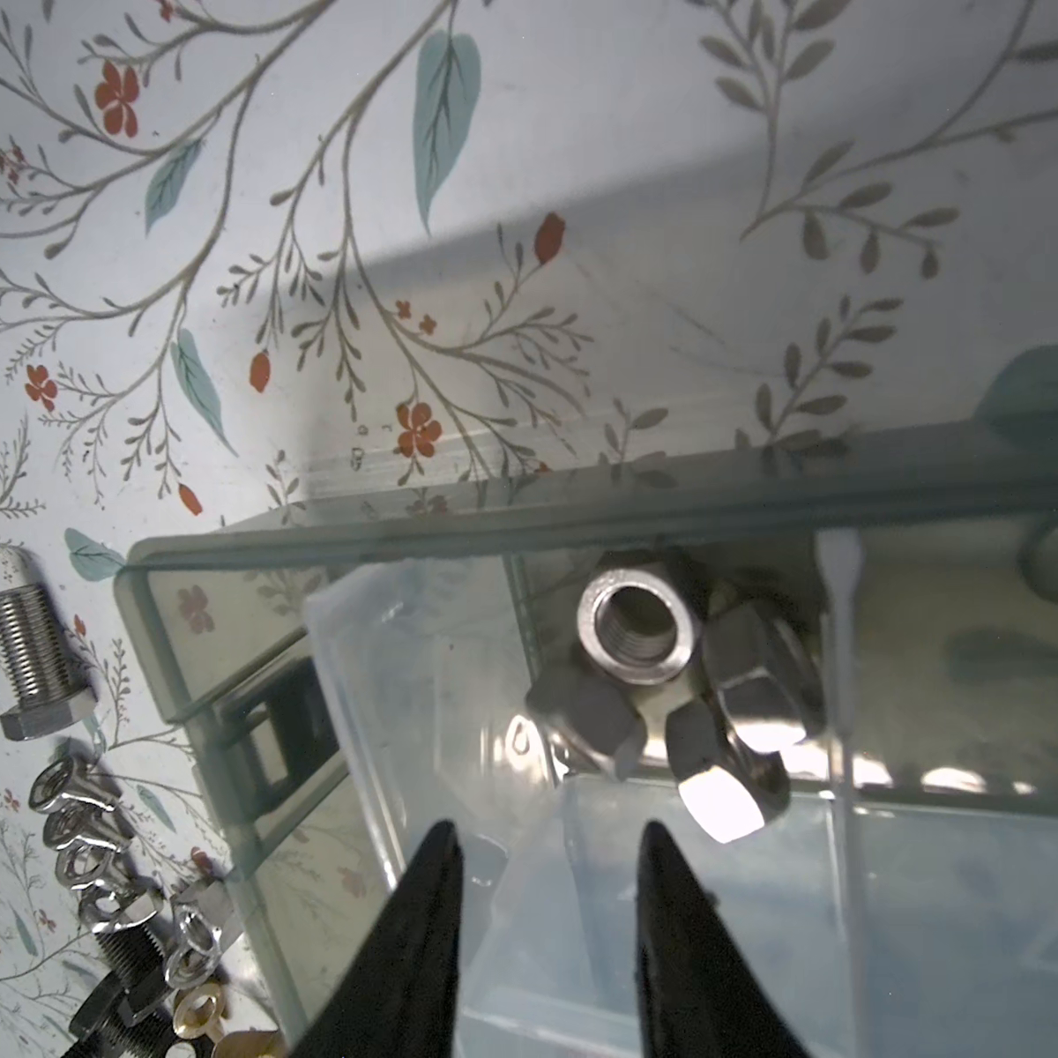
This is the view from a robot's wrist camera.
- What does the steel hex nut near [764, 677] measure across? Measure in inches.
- 0.7 inches.
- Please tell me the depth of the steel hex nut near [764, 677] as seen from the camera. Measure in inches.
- 3.9 inches.
